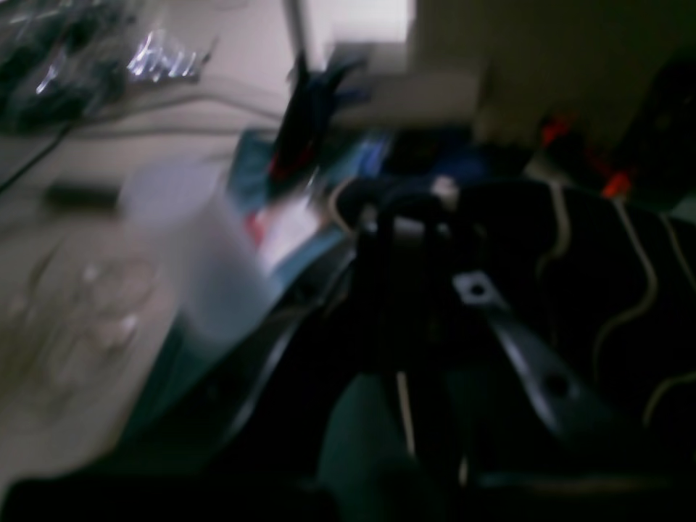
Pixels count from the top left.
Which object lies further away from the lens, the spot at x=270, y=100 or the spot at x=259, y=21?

spot at x=259, y=21

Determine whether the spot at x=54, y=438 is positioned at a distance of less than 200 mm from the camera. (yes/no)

no

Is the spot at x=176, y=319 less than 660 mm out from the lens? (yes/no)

yes

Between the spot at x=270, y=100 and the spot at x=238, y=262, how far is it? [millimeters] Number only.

363

